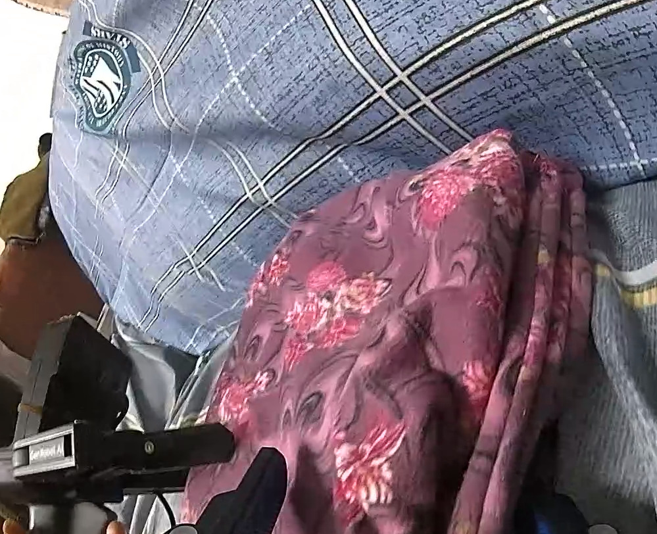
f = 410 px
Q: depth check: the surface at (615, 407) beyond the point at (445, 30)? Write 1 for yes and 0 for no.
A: 0
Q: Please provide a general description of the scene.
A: A folded pinkish-purple fabric with a floral and swirl pattern lies in front of a large blue plaid item bearing a dark badge-like emblem. Greyish cloth is visible beneath and beside them. Black parts of a gripping device, along with fingertips, appear along the lower edge of the image.
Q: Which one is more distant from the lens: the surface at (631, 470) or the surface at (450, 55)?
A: The surface at (450, 55).
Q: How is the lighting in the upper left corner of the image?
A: Very bright and overexposed.
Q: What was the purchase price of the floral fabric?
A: The photo cannot show that.
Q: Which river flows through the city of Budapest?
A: The Danube.
